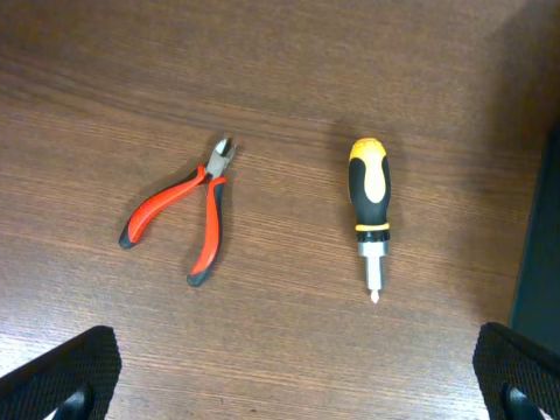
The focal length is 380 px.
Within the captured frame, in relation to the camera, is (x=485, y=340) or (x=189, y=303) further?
(x=189, y=303)

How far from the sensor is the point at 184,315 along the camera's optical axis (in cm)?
28.5

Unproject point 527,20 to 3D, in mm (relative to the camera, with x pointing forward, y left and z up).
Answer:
(305, -208, 159)

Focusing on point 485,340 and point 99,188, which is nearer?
point 485,340

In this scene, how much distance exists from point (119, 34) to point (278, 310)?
0.813ft

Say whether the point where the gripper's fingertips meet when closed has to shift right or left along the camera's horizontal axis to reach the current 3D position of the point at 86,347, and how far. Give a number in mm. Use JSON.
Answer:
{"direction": "left", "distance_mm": 46}

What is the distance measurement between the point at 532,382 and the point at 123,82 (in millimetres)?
315

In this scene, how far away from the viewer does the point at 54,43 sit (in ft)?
0.99

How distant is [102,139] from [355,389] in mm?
270

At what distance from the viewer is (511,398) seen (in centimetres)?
8.0

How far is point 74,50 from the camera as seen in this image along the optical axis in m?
0.30

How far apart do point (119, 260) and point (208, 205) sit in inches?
3.12

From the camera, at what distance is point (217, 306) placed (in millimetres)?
286

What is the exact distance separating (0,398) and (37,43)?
32.1cm

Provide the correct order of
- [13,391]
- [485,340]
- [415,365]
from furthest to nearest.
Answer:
[415,365] > [485,340] > [13,391]

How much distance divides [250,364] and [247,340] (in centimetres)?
1.8

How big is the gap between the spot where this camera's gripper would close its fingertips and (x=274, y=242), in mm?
195

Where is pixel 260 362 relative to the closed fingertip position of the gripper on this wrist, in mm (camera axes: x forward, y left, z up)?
(187, 18, -79)

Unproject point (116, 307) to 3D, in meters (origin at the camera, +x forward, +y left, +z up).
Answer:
(0.286, 0.121, -0.072)

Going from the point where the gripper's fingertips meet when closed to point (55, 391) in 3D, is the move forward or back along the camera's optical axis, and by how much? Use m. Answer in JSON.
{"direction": "back", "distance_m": 0.021}

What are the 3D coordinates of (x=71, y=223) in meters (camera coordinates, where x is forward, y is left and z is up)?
(0.290, 0.155, -0.010)

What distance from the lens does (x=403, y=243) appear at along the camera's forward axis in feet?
0.95

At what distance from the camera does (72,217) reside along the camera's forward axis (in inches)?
11.45

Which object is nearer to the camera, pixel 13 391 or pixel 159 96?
pixel 13 391

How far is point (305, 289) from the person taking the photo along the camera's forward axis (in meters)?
0.29

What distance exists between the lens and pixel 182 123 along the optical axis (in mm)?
297

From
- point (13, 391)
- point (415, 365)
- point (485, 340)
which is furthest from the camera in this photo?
point (415, 365)
